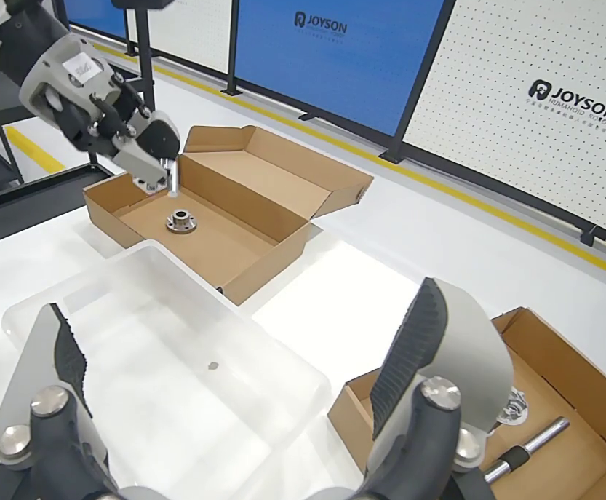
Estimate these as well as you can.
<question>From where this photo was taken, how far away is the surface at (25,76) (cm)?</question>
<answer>Approximately 22.6 centimeters</answer>
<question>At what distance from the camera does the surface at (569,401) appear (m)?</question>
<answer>Approximately 0.483 meters</answer>
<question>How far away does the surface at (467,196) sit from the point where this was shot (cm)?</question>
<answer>Approximately 195.9 centimeters</answer>
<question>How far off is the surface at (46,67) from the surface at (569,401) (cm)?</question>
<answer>Approximately 67.6 centimeters</answer>
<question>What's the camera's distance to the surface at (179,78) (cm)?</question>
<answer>Approximately 261.9 centimeters</answer>
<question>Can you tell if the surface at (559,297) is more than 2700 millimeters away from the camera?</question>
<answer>Nope</answer>
